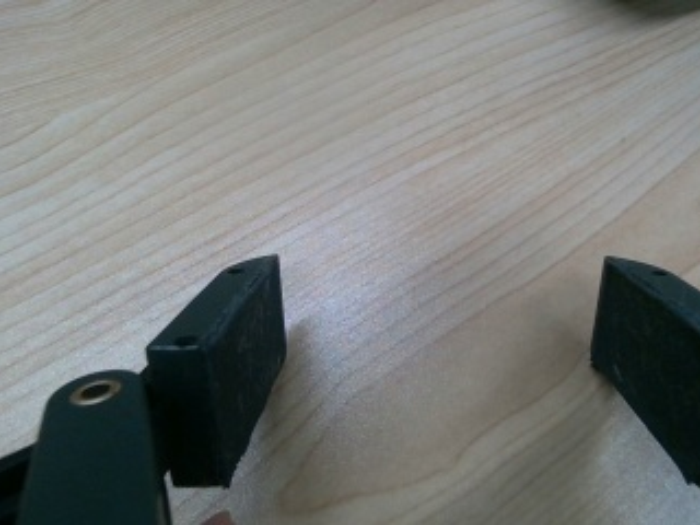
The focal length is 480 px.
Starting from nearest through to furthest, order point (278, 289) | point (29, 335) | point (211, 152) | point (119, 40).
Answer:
point (278, 289), point (29, 335), point (211, 152), point (119, 40)

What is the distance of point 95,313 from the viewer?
11.7 centimetres

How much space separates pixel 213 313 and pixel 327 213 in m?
0.06

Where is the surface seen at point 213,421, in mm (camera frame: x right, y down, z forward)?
(-18, 21, 66)

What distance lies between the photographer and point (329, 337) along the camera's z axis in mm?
109

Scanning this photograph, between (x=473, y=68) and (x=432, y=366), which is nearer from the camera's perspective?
(x=432, y=366)

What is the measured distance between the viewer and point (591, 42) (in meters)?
0.15

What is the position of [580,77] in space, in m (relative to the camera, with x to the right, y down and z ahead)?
(0.073, -0.059, 0.144)

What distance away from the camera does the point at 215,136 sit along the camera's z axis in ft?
0.47

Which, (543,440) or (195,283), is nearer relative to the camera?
(543,440)

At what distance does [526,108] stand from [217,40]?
0.346ft

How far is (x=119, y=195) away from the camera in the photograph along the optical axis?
0.14 meters

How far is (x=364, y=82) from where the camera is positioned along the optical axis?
0.15 metres

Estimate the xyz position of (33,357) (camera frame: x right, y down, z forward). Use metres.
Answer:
(-0.071, 0.021, 0.113)

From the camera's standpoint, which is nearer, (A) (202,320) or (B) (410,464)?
(A) (202,320)

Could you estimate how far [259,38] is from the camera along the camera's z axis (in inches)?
6.49

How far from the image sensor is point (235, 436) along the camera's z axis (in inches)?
2.80

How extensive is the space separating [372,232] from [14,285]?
89 mm

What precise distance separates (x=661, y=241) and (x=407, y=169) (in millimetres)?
68

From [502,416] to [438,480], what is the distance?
0.72 inches

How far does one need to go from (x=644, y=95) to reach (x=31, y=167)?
0.18 m

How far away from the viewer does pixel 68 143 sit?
14.6 centimetres

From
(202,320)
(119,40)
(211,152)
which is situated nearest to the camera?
(202,320)
